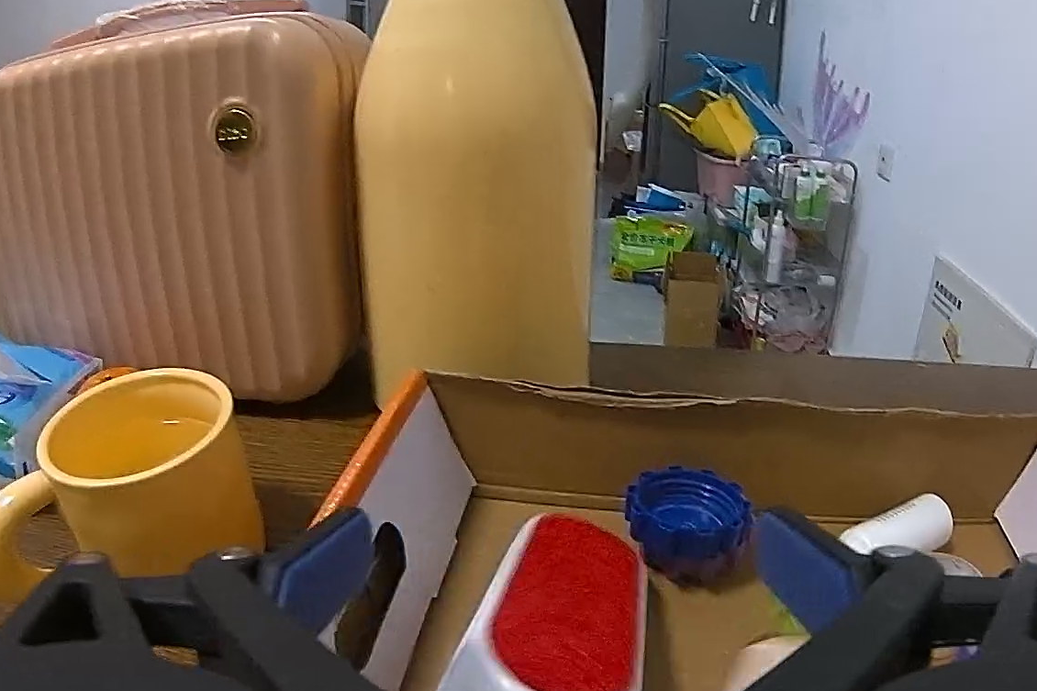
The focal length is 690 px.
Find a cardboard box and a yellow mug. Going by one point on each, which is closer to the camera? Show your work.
Cardboard box: pixel (695, 279), depth ≈ 204.0 cm
Yellow mug: pixel (174, 473), depth ≈ 22.8 cm
Depths: 22.8 < 204.0
Closer to the camera: yellow mug
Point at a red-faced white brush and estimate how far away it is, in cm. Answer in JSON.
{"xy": [557, 631], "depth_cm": 19.3}
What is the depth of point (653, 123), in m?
2.829
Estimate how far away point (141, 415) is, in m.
0.286
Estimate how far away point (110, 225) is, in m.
0.336
